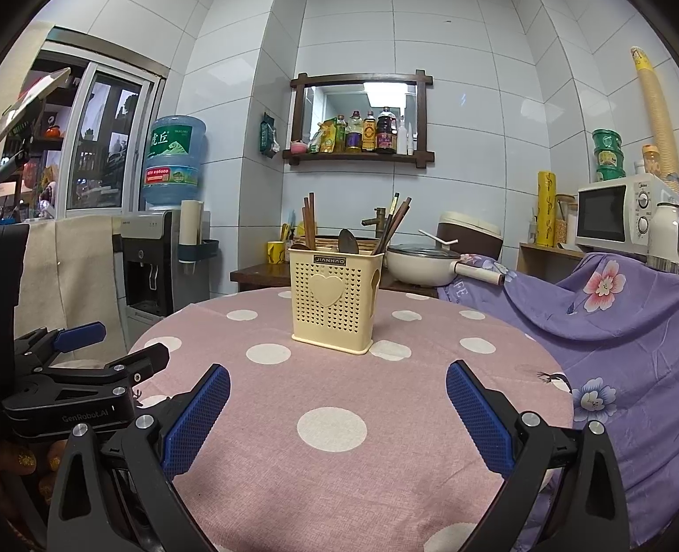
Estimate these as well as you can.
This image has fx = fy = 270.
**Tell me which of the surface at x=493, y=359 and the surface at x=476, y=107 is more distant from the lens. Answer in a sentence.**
Between the surface at x=493, y=359 and the surface at x=476, y=107, the one lying at greater depth is the surface at x=476, y=107.

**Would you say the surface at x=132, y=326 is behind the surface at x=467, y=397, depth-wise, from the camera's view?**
yes

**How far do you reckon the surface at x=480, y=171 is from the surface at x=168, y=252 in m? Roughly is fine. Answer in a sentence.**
The vector from the surface at x=480, y=171 to the surface at x=168, y=252 has a length of 1.45 m.

